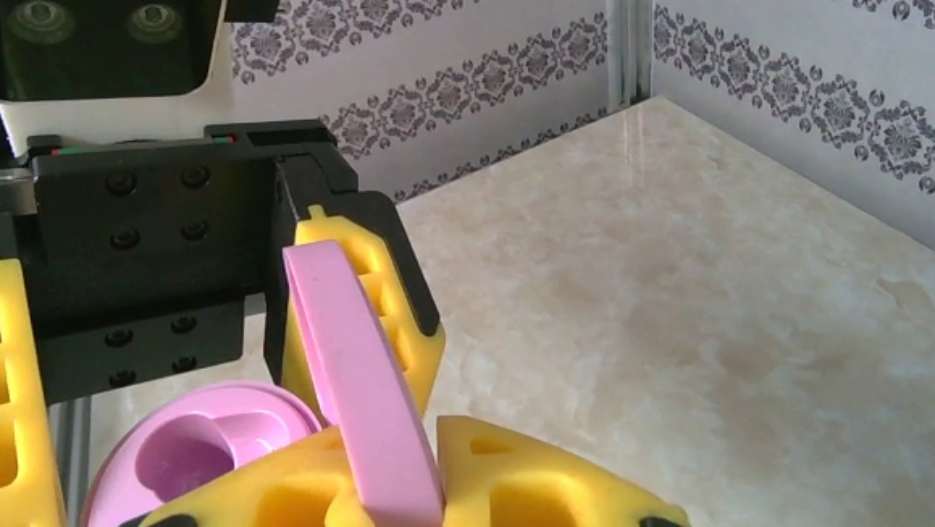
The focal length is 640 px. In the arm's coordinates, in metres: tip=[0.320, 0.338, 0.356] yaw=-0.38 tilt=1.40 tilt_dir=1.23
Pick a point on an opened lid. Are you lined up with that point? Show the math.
Opened lid: at (362, 395)
Spot straight below the gripper: (422, 447)
Gap right in the picture ≈ -0.003 m
Gap up in the picture ≈ -0.009 m, after correcting for the viewing angle (in raw pixels, the point is above the landing spot)
Picture right, in the arm's axes = (cos(yaw), sin(yaw)) = (cos(-0.38), sin(-0.38)) = (0.929, -0.371)
Picture up, in the arm's axes = (-sin(yaw), cos(yaw)) = (0.371, 0.929)
Move = gap right · picture right + gap up · picture up = -0.003 · (0.929, -0.371) + (-0.009) · (0.371, 0.929) = (-0.006, -0.007) m
Goal = tip + move = (0.320, 0.338) + (-0.006, -0.007) = (0.314, 0.331) m
Length of the move = √((-0.006)² + (-0.007)²) = 0.009 m
Lined up (within 0.02 m)? 0.009 < 0.02, so yes
